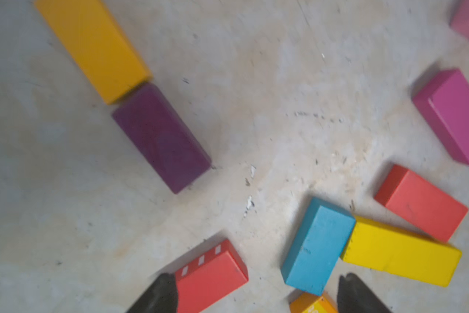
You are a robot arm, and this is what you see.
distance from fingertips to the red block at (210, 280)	0.083 m
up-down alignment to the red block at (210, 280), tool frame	0.065 m down
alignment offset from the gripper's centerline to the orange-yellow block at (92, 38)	0.084 m left; 0.073 m up
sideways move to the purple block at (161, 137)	0.052 m left
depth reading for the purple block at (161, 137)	0.146 m
